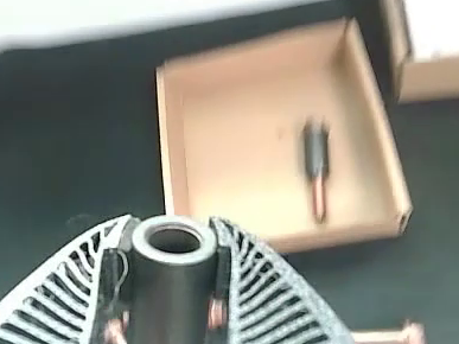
**Set the gripper width for the cardboard box seen at 235,104: how wide is it?
A. 16cm
B. 7cm
C. 3cm
D. 34cm**
A. 16cm

**Let me know the depth of the copper bolt seen at 409,338.
A. 32cm
B. 18cm**
A. 32cm

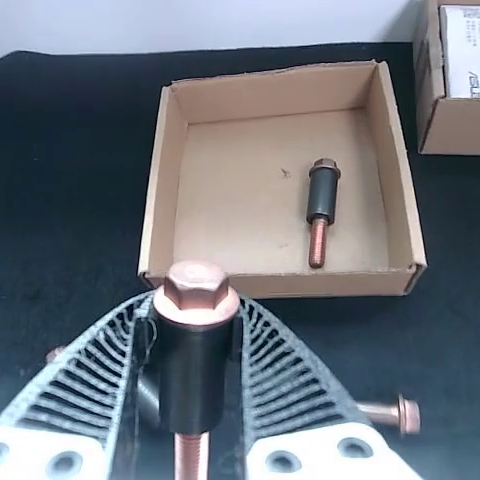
**Let me know the depth of the cardboard box seen at 239,140.
A. 69cm
B. 35cm**
B. 35cm

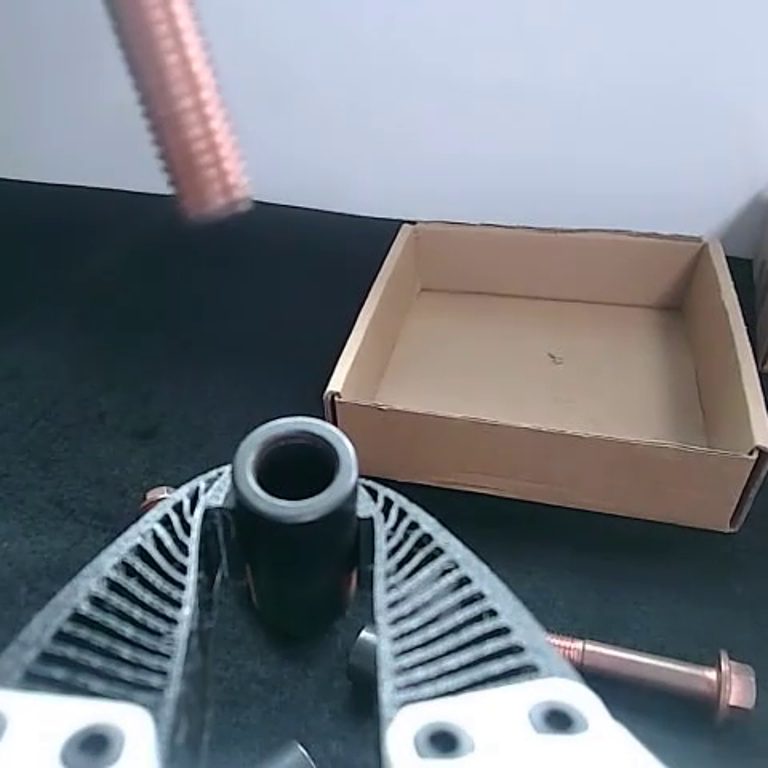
**Let me know the depth of the cardboard box seen at 570,368.
A. 24cm
B. 34cm
C. 50cm**
B. 34cm

